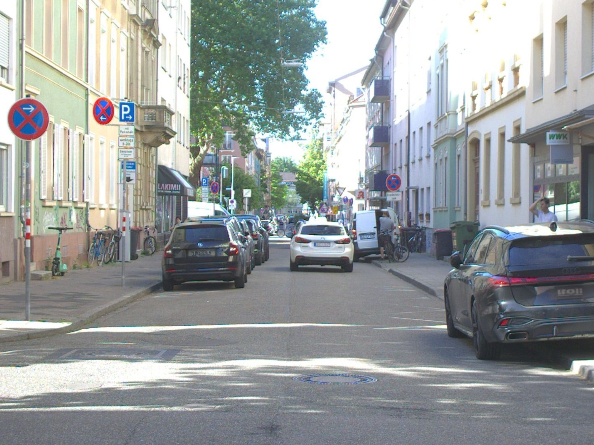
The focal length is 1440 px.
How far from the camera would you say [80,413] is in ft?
35.2

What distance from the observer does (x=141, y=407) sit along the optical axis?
437 inches

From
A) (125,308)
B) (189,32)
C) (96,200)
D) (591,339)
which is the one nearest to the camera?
(591,339)

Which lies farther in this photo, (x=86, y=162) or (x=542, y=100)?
(x=86, y=162)

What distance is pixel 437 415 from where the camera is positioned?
36.6ft

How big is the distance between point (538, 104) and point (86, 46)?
12.2 m

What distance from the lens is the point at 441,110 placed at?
6163 centimetres

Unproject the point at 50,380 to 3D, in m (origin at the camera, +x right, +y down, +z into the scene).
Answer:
(-2.20, 1.40, 12.85)

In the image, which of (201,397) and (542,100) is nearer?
(201,397)

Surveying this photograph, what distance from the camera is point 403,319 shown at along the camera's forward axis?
21332mm

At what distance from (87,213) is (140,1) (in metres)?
13.5

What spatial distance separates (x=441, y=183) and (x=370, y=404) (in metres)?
51.1

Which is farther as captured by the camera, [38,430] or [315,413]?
[315,413]

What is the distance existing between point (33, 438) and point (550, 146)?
2569cm

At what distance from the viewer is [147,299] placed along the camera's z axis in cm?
2645

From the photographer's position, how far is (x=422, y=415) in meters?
11.0

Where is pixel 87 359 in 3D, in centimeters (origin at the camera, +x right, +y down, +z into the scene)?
(-209, 136, 1442)

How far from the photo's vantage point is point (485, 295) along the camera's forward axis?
52.3 feet

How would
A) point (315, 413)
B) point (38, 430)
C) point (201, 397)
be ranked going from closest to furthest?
point (38, 430) → point (315, 413) → point (201, 397)

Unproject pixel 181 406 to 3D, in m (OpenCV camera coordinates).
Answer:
(-0.90, 1.42, 11.18)

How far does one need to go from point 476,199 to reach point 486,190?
230 centimetres

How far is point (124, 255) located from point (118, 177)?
2.89 metres

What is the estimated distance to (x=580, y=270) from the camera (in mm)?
14808
